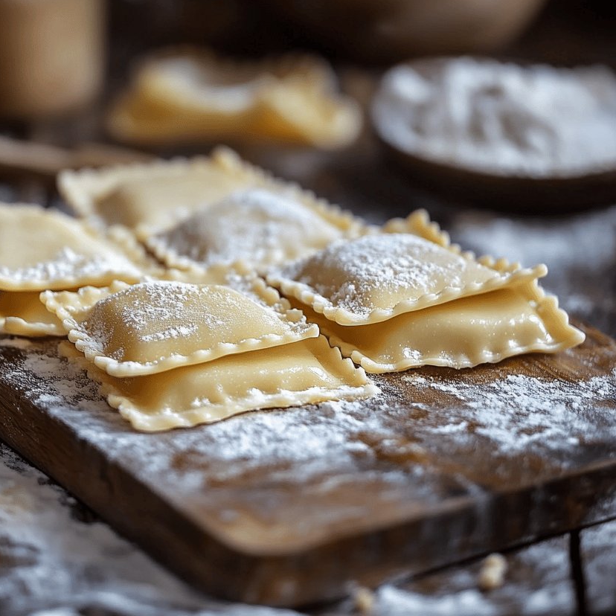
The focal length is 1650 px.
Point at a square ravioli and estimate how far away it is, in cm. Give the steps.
Pixel: (238, 385)
Edges: (108, 401), (361, 369)
Apparent size = √((361 − 108)² + (401 − 369)²) = 255 px
Real size ≈ 6.0 cm
Depth = focal length × real size ÷ apparent size = 1650 × 6.0 ÷ 255 = 38.8 cm
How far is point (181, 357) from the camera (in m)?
0.384
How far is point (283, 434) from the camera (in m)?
0.374
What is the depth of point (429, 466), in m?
0.364
